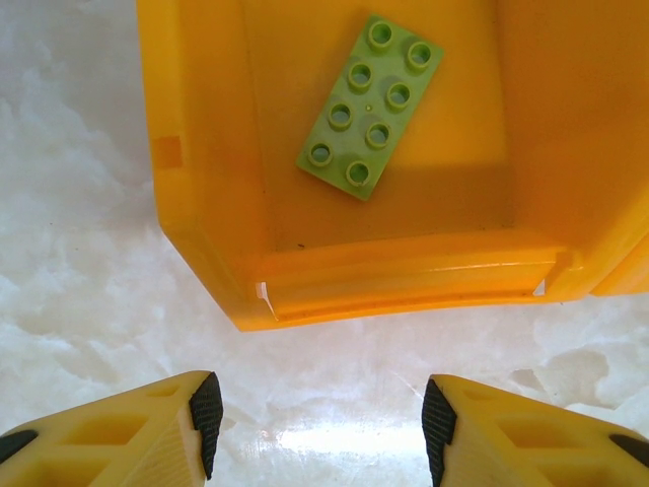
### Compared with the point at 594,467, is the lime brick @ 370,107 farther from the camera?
yes

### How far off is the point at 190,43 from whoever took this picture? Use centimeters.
roughly 9.4 centimeters

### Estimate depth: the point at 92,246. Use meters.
roughly 0.172 meters

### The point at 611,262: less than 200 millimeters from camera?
yes

